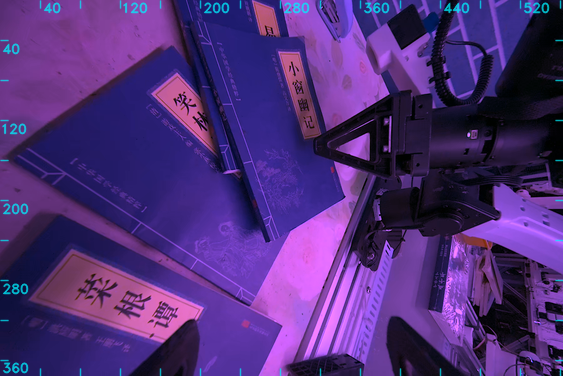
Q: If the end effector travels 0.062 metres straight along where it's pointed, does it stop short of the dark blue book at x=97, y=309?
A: no
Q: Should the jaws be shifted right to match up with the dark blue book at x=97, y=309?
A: no
